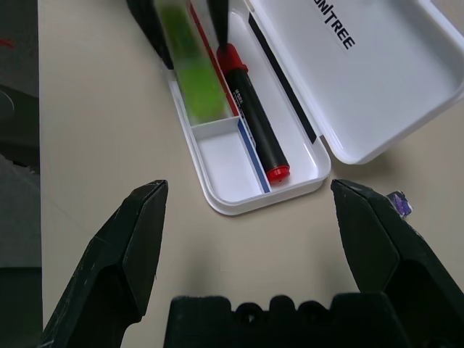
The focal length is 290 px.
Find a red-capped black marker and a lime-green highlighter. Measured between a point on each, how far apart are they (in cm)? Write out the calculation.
Red-capped black marker: at (270, 152), depth ≈ 18.9 cm
Lime-green highlighter: at (205, 99), depth ≈ 20.8 cm
Difference across the image ≈ 6.0 cm
Depth difference = 20.8 − 18.9 = 1.9 cm
Distance = √(difference across the image² + depth difference²) = √(6.0² + 1.9²) = 6.3 cm
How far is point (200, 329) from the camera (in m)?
0.057
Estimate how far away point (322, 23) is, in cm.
20.1
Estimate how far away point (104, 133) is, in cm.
20.3
